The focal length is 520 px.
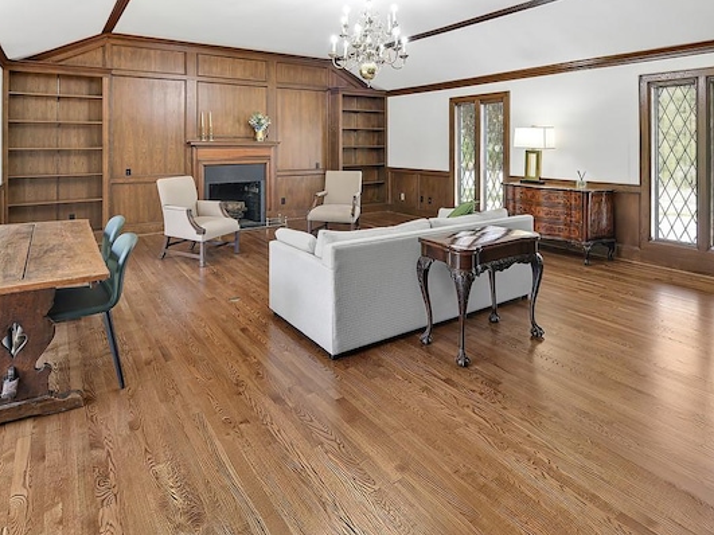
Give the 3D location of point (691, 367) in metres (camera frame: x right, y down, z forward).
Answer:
(1.91, 0.57, 3.10)

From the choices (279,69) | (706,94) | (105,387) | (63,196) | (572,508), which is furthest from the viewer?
(279,69)

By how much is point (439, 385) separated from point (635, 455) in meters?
0.96

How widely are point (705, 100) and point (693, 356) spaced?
10.2 feet

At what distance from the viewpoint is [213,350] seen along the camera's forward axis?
10.8 feet

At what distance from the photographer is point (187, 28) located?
21.4 ft

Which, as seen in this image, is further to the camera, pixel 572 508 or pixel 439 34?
pixel 439 34

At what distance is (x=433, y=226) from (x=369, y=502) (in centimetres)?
224

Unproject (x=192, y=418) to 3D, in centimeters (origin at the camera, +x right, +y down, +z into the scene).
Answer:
(-78, 71, 243)

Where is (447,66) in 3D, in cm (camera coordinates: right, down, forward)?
(128, -287, 756)

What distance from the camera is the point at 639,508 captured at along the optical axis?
1.87m

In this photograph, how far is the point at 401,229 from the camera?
358 centimetres

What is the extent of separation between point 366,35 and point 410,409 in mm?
3698

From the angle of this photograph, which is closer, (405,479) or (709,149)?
(405,479)

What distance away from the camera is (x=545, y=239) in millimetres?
6485

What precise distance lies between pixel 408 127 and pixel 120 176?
469cm

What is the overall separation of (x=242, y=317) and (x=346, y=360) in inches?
44.2

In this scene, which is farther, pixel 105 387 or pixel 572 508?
pixel 105 387

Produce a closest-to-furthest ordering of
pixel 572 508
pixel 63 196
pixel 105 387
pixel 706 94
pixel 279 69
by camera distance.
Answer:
1. pixel 572 508
2. pixel 105 387
3. pixel 706 94
4. pixel 63 196
5. pixel 279 69

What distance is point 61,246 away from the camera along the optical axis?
9.43 feet

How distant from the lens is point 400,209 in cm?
939

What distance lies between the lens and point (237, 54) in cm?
767

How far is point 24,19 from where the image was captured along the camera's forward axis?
4.57m
